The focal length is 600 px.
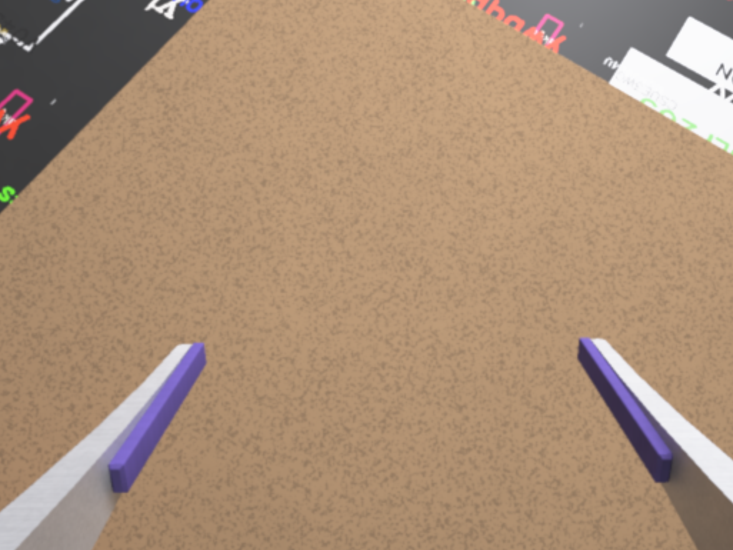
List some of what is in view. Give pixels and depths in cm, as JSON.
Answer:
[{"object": "box", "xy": [375, 322], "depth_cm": 18.5}]

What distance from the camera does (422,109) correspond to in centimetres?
20.6

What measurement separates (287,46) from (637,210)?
0.134 metres

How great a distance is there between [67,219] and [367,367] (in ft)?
0.343

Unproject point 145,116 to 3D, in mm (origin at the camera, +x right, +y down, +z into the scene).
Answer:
(-73, -53, 205)

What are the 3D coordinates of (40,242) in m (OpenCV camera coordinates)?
(-0.100, -0.010, 0.192)

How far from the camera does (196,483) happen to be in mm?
173

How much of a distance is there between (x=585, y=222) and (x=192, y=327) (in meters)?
0.129

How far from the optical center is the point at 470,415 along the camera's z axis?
177 mm

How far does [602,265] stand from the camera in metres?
0.190

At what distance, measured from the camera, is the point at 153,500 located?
0.172 meters

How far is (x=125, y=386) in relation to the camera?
18.0cm

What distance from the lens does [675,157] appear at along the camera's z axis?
0.658 feet

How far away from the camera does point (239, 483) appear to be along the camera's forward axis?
173 millimetres

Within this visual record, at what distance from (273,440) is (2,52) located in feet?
0.684
